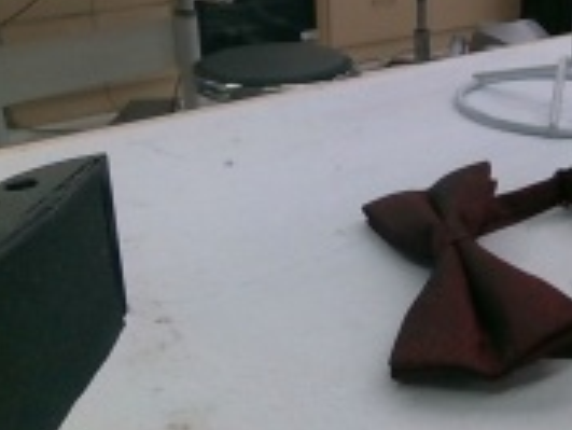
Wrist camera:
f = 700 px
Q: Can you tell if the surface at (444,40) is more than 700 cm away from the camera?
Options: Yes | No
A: No
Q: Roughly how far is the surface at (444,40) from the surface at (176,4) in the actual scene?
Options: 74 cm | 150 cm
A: 150 cm
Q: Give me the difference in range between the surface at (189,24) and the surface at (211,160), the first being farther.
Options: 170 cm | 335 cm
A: 170 cm
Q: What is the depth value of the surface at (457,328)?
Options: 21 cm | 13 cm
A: 21 cm
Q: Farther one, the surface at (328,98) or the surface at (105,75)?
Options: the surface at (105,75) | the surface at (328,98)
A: the surface at (105,75)
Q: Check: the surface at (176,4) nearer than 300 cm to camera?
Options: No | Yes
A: Yes
